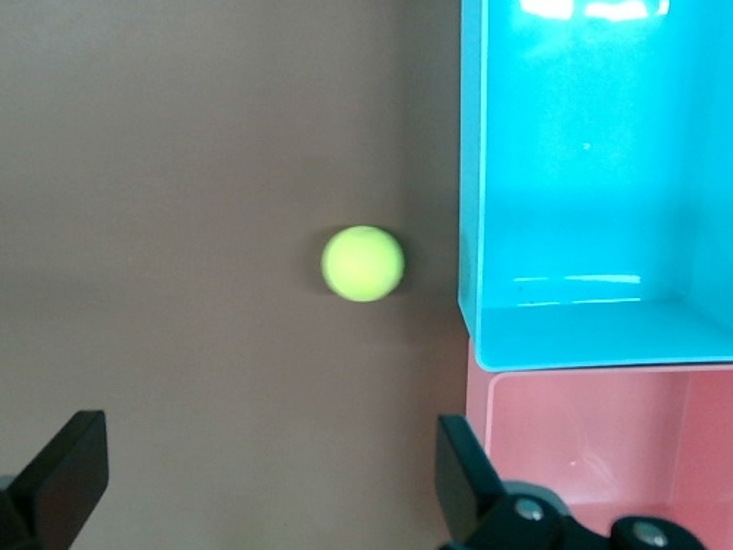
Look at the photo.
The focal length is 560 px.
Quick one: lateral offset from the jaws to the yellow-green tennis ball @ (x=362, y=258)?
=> Right 2.2 inches
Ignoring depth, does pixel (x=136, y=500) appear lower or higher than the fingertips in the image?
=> Lower
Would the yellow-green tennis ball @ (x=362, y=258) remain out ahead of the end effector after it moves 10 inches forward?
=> Yes
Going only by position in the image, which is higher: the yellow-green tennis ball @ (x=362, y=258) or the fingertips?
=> The yellow-green tennis ball @ (x=362, y=258)
